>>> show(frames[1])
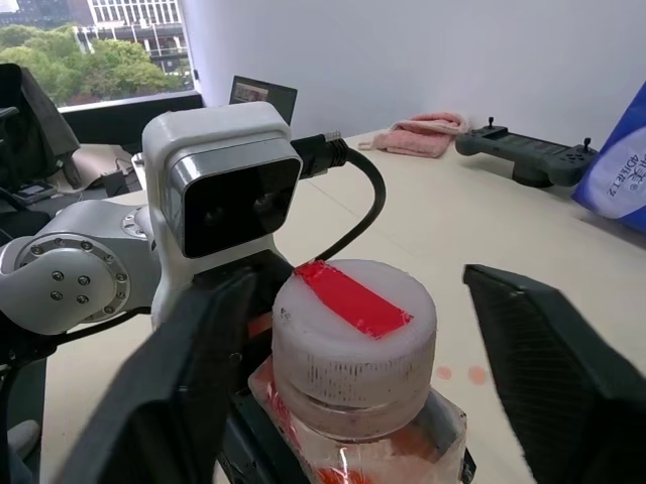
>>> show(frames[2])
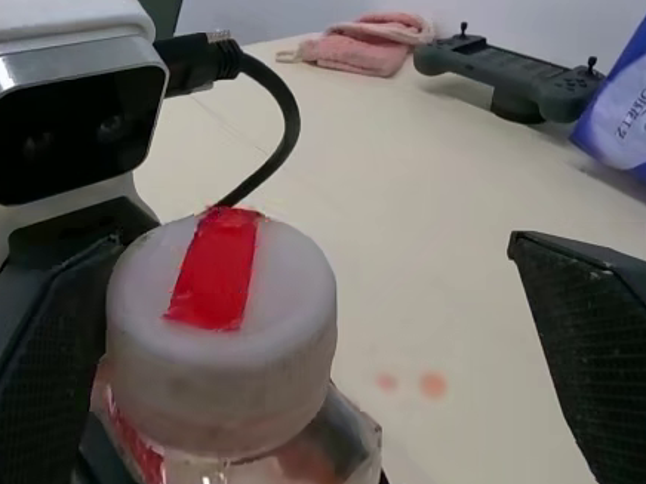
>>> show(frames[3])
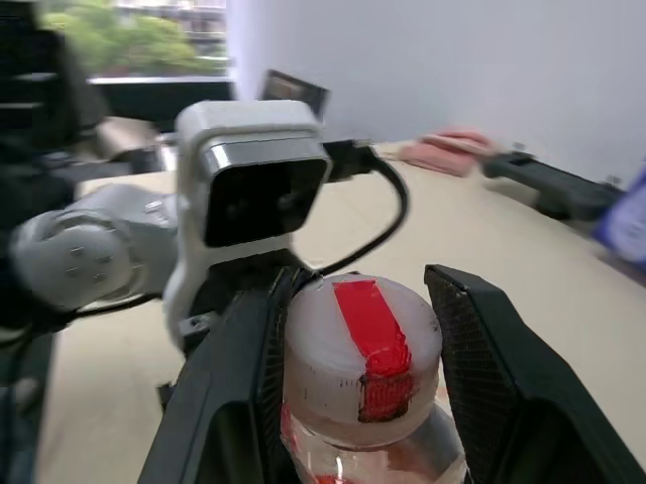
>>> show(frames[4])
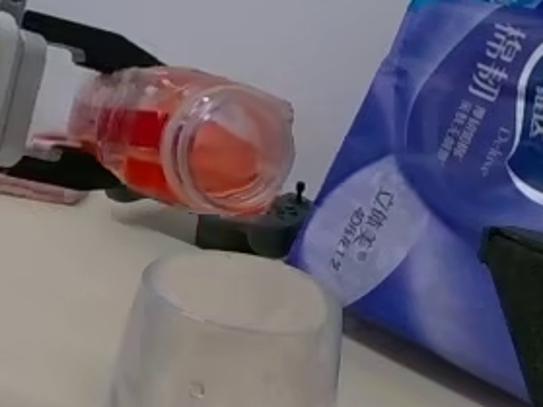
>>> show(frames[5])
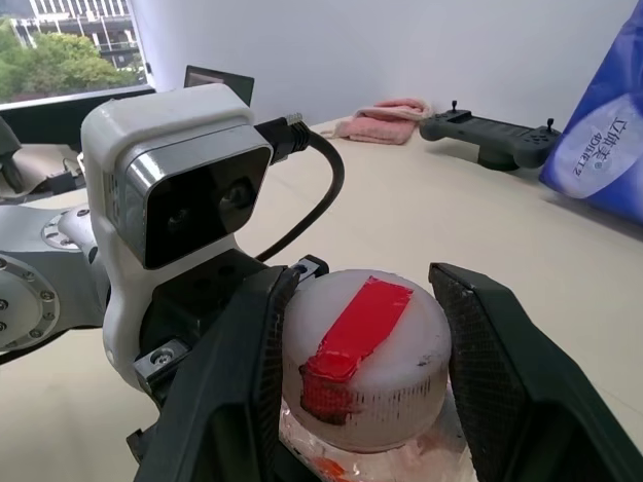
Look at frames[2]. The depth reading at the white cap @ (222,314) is 0.087 meters.
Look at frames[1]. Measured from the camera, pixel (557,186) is 0.647 meters away.
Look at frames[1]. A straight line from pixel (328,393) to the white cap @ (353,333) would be 0.015 meters long.
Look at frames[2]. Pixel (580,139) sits 0.581 meters from the camera.
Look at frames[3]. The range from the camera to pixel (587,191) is 0.595 meters.
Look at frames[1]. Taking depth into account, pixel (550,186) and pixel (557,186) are 0.013 meters apart.
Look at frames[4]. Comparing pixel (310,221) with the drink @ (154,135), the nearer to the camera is the drink @ (154,135).
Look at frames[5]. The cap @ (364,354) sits 0.076 meters from the camera.
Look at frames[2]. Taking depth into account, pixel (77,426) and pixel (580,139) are 0.590 meters apart.
